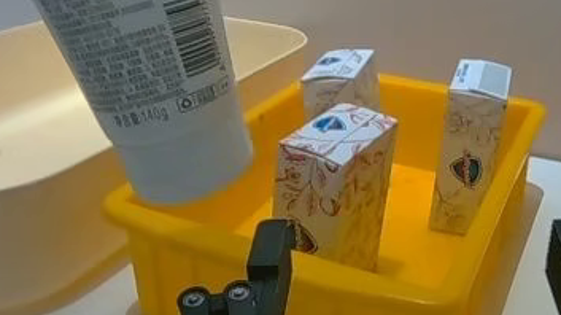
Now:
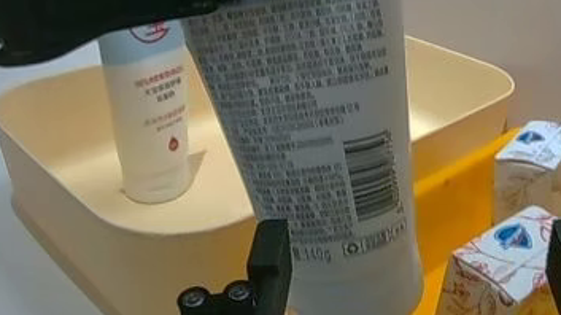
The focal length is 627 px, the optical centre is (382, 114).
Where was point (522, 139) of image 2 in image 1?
[322, 63]
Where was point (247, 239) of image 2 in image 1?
[74, 190]
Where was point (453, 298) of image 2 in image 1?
[287, 184]
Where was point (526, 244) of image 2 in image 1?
[341, 127]
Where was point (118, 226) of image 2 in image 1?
out of view
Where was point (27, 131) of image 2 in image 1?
out of view
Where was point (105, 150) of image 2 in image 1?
out of view
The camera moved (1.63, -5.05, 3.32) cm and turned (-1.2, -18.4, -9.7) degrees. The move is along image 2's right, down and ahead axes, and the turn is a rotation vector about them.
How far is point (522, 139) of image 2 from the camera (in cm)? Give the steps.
In image 1: (322, 63)
Lens distortion: small
Without the rotation = (322, 63) rotated by (1.2, 18.4, 9.7) degrees = (536, 56)
Parallax in y = 56 - 139 = -83 px
Pixels from centre = 56 - 114 = -58 px
Depth = (focal length * move down - pixels from centre * move ahead) / parallax = (627 * (-5.05) - (-58) * 3.32) / (-83) = (-3166.35 - (-192.56)) / (-83) = -2973.79 / (-83) = 35.8 cm
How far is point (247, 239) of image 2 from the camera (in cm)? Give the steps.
In image 1: (74, 190)
Lens distortion: small
Without the rotation = (74, 190) rotated by (1.2, 18.4, 9.7) degrees = (290, 138)
Parallax in y = 138 - 239 = -101 px
Pixels from centre = 138 - 114 = 24 px
Depth = (focal length * move down - pixels from centre * move ahead) / parallax = (627 * (-5.05) - 24 * 3.32) / (-101) = (-3166.35 - 79.68) / (-101) = -3246.03 / (-101) = 32.1 cm
